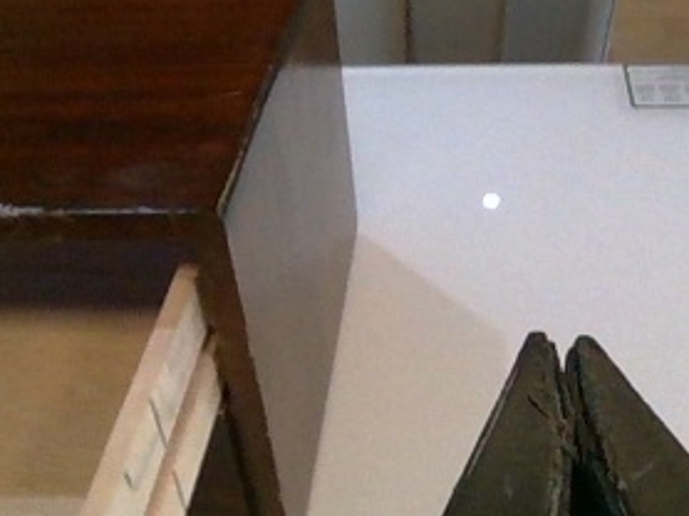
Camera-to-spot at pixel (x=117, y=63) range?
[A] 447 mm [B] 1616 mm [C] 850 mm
A
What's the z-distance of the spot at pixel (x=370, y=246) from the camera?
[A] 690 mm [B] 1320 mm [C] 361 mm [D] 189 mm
A
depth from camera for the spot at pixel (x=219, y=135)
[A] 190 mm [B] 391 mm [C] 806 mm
B
